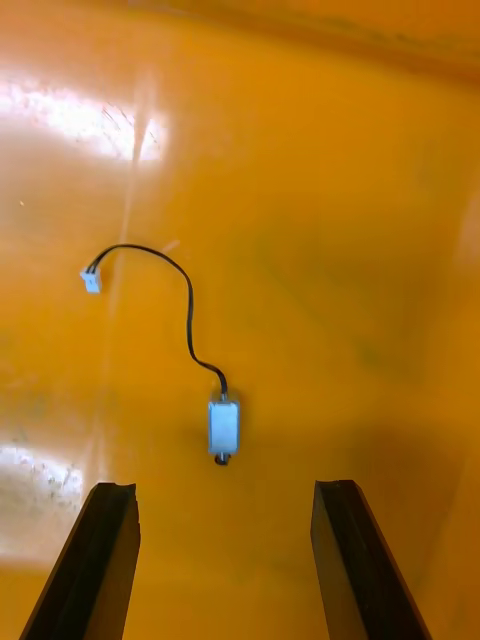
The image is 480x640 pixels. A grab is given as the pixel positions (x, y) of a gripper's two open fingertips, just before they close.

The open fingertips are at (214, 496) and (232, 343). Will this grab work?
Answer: Yes

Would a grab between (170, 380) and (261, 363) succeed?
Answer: No

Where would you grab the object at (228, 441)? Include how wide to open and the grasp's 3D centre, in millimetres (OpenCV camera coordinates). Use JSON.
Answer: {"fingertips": [[178, 425], [268, 422]], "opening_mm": 34, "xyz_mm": [-3, 43, 148]}

